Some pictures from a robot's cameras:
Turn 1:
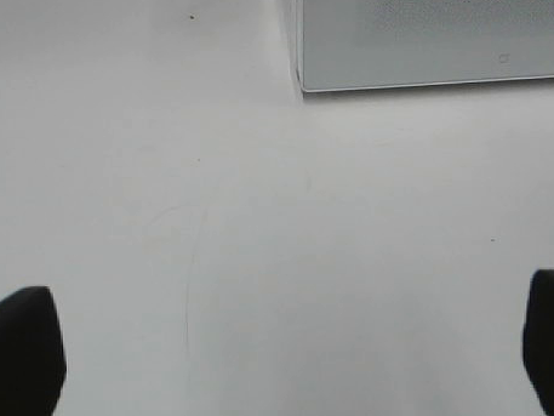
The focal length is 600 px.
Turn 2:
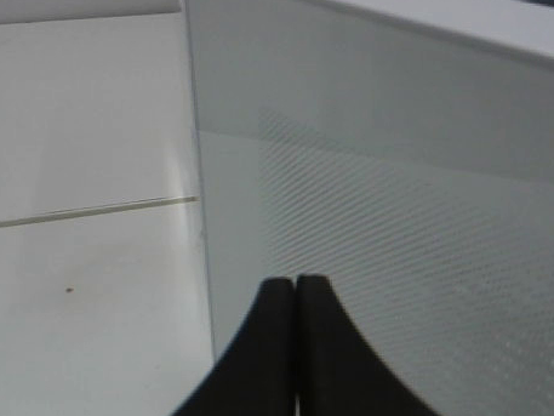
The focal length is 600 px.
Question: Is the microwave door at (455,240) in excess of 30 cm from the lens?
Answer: no

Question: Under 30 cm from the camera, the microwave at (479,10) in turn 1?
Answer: no

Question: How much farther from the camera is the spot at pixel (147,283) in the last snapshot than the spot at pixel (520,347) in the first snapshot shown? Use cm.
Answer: 8.7 cm

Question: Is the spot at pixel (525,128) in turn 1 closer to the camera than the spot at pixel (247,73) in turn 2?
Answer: no

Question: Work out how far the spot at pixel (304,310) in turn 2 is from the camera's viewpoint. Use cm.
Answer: 10.3 cm

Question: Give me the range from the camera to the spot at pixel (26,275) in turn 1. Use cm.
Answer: 44.2 cm

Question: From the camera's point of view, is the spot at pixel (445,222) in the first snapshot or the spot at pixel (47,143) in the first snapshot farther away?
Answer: the spot at pixel (47,143) in the first snapshot

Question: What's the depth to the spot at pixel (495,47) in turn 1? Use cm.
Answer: 51.0 cm

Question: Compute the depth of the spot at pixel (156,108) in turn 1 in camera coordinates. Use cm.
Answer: 55.3 cm

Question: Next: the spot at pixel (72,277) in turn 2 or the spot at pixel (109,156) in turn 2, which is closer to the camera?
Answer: the spot at pixel (72,277) in turn 2

